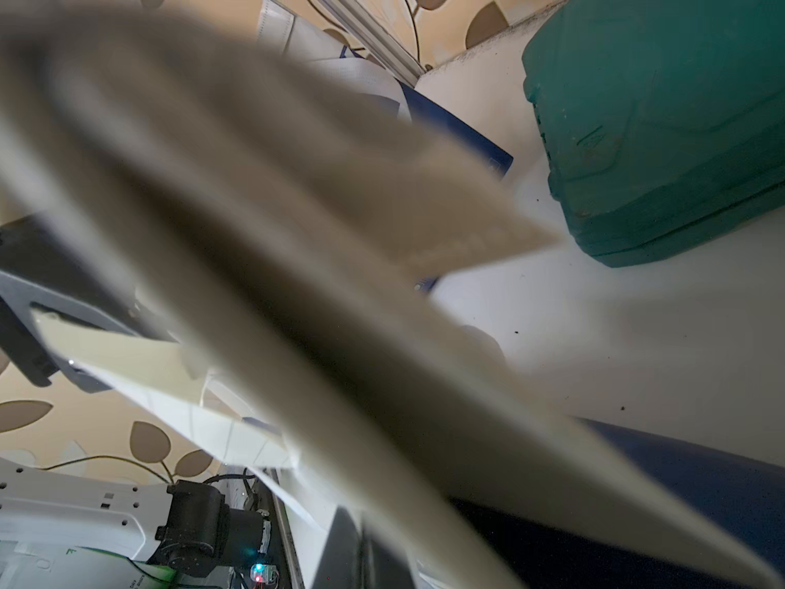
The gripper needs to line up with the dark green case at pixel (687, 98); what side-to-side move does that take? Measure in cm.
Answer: 18.1 cm to the right
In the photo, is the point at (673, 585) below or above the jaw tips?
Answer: below
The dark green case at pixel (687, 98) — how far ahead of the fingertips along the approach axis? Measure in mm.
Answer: approximately 157 mm
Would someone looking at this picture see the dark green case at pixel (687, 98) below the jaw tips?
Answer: no
